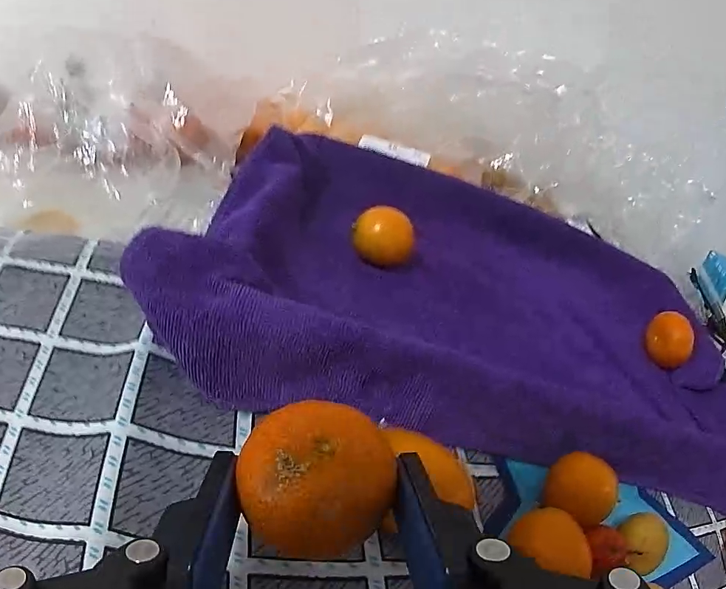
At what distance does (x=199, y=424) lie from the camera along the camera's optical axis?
145 mm

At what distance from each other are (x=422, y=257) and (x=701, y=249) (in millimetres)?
526

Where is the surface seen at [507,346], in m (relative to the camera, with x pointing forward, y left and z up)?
(0.231, -0.076, -0.026)

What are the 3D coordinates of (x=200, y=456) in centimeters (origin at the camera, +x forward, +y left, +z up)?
(13.6, 5.3, -5.3)

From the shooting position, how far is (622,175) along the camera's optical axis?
39.1cm

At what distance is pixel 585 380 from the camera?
231 mm

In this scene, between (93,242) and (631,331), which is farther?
(631,331)

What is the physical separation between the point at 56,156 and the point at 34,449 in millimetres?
184

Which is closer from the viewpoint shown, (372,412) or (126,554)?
(126,554)

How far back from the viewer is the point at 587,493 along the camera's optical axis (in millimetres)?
144

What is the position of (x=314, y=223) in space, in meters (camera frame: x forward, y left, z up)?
(0.263, 0.028, 0.042)

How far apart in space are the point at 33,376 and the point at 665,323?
361 millimetres

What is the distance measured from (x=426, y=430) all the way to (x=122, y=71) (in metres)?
0.29

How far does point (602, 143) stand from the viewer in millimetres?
398

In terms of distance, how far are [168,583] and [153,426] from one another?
85mm

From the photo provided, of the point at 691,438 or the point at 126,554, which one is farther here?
the point at 691,438

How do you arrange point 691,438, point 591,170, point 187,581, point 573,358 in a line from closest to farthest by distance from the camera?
point 187,581
point 691,438
point 573,358
point 591,170

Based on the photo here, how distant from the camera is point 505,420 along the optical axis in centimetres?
16.2

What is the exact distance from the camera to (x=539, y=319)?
0.27 m

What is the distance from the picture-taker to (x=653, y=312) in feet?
1.07

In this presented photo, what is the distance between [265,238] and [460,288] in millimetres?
123

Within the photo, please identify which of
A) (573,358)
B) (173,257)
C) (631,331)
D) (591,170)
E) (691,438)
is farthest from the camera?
(591,170)

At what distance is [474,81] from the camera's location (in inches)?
14.98
